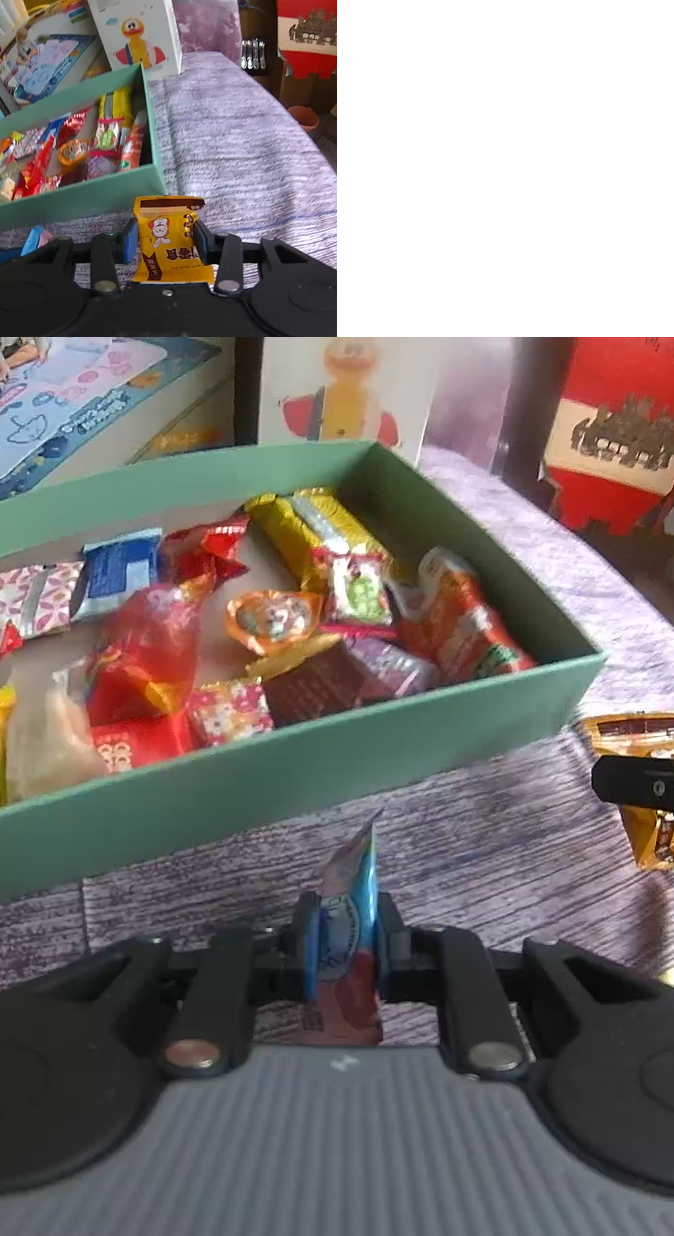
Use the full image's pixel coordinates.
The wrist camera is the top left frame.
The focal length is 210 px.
does point 156,113 exceed 20 cm in distance from the camera
(yes/no)
=> Yes.
Check whether the yellow snack packet at pixel 166,236 lies at a greater depth than the red paper cutout at pixel 316,32. (yes/no)
=> No.
How far apart, point to point, are point 178,186 and the yellow snack packet at pixel 166,236? Use centimetres. Roughly is fine. Digits only.
=> 10
closest to cam between point 178,186 and point 263,58?
=> point 178,186
